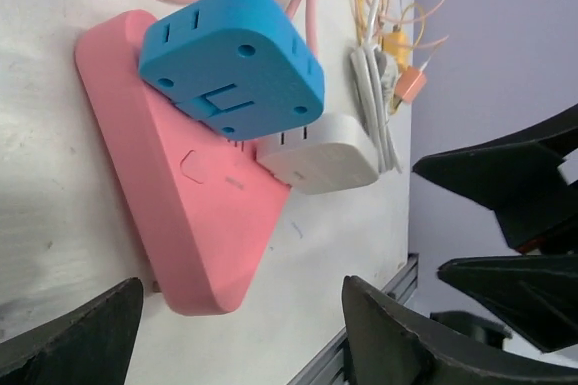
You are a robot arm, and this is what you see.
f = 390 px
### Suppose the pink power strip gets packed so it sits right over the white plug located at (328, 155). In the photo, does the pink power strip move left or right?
right

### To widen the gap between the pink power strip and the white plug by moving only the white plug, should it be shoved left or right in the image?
right

